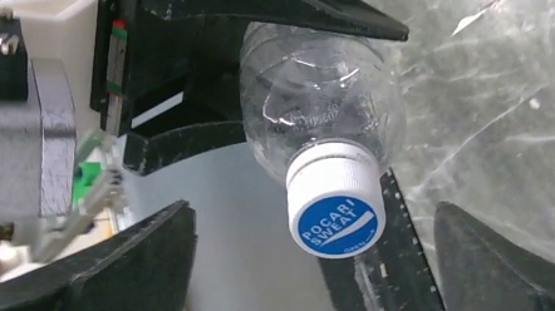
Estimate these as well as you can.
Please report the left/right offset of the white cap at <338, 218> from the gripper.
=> Right: 0.7 cm
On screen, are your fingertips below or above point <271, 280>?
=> Above
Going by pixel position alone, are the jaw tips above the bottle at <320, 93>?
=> No
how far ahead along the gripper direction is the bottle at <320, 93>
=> 5.2 cm
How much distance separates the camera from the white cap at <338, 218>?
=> 14.6 cm
